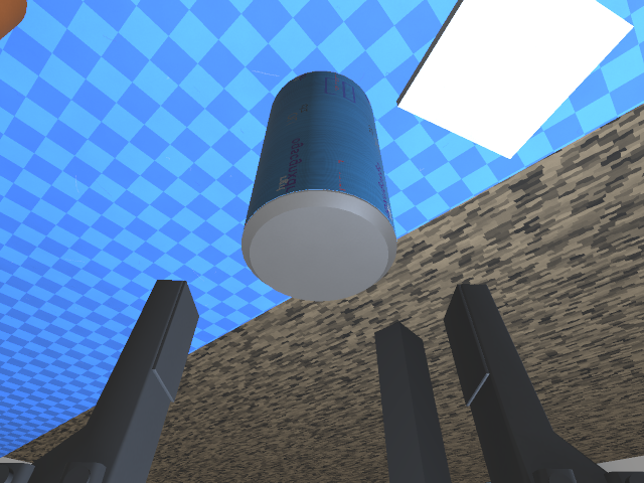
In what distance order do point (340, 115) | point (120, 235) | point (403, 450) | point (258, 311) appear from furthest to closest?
point (403, 450)
point (258, 311)
point (120, 235)
point (340, 115)

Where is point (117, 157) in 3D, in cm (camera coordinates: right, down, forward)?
(-14.4, -5.9, 26.7)

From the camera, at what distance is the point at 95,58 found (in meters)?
0.220

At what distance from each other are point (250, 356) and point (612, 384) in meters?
2.125

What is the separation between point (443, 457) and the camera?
1505mm

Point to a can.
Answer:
(320, 193)

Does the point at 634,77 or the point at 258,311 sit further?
the point at 258,311

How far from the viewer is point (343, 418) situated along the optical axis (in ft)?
8.672

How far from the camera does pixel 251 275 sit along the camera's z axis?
35.6cm

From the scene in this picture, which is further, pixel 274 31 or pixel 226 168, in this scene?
pixel 226 168

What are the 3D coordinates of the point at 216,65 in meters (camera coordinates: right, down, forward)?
(-0.062, -0.103, 0.222)

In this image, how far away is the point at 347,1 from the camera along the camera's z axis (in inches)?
7.83

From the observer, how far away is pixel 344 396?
2397 millimetres

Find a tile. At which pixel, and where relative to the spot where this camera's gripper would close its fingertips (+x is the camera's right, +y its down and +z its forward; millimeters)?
[508, 66], offset (105, -116, 98)

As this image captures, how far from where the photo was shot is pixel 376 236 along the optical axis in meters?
0.150

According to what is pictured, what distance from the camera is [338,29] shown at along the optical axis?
0.208 metres

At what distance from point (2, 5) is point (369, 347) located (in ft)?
6.389

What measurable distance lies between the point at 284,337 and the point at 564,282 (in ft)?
4.194

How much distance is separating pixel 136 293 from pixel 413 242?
1.171 m
